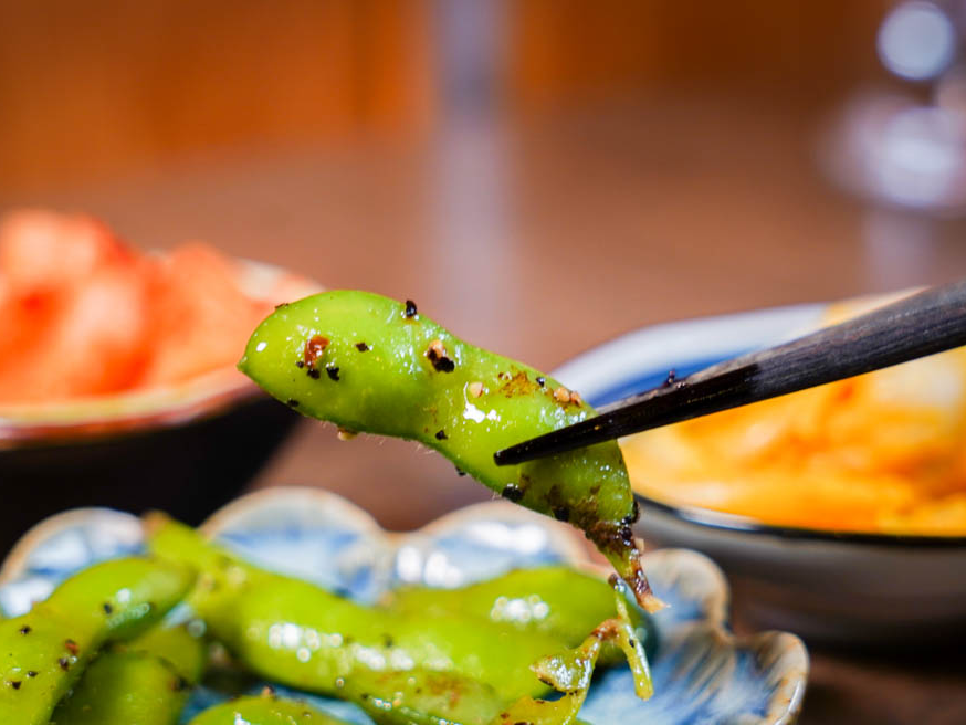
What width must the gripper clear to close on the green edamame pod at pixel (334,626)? 12 mm
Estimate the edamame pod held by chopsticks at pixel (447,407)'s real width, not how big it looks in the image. 12 mm
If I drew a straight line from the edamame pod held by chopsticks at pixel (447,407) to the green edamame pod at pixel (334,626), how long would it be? 43 mm
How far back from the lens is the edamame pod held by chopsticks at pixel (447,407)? 222 mm
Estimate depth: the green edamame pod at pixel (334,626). 252 mm
